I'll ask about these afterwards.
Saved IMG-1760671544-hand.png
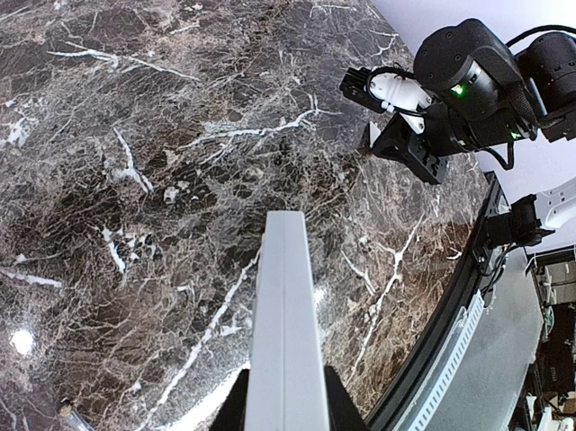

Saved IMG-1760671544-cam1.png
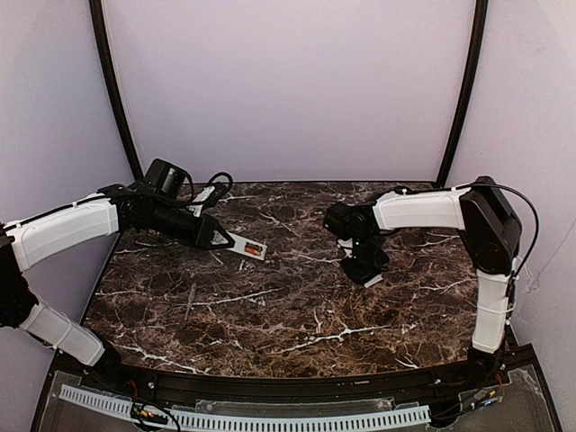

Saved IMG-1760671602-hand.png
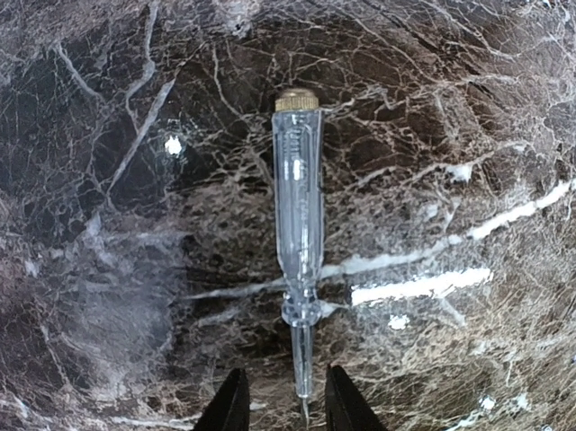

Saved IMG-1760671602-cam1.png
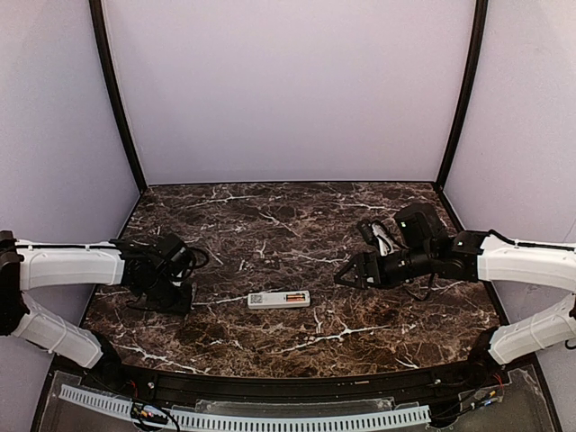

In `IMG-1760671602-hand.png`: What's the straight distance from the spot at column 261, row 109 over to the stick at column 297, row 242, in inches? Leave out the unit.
1.7
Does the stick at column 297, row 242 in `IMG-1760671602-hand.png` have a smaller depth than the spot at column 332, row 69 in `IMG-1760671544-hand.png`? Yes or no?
Yes.
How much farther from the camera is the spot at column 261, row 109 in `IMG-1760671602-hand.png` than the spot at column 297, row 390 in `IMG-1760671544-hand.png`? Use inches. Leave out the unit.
1.1
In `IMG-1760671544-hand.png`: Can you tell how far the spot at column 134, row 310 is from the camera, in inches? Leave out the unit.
8.8
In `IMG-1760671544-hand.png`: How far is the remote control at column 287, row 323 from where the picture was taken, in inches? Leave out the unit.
3.5
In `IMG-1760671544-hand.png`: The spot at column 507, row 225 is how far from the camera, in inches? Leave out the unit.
19.0
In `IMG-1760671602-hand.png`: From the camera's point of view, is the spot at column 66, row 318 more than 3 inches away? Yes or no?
Yes.
